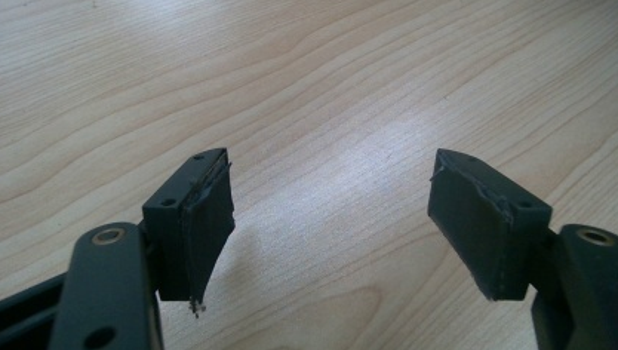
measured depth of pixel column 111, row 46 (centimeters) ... 17.0
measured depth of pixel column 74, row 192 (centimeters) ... 13.3
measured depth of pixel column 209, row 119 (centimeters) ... 15.3
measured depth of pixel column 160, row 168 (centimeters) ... 14.0
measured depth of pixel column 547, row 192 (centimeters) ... 14.6
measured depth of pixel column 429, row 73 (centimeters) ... 17.4
